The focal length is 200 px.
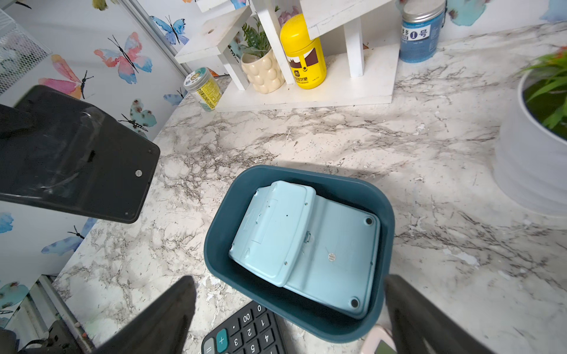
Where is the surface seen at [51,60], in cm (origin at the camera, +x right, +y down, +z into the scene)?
(-60.6, -27.8, 51.4)

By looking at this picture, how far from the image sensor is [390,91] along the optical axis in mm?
363

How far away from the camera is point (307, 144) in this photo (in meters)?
0.400

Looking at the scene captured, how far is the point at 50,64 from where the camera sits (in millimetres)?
512

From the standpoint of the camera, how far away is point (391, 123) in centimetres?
34.9

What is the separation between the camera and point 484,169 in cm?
26.2

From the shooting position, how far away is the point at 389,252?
0.201 meters

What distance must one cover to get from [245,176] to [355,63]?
298mm

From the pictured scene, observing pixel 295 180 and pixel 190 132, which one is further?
pixel 190 132

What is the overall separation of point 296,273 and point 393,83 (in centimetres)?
35.4

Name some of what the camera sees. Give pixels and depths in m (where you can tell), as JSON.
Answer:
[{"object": "held black calculator", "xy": [77, 153]}, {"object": "storage box", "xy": [223, 233], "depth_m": 0.322}]

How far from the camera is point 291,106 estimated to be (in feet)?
1.524

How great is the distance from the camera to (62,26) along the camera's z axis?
0.521 metres

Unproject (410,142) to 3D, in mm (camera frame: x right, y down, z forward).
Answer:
(201, -50, 318)

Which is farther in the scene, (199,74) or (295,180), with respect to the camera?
(199,74)

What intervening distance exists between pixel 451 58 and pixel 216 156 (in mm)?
518

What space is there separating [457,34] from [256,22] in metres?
0.415

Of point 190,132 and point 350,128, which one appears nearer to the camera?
point 350,128
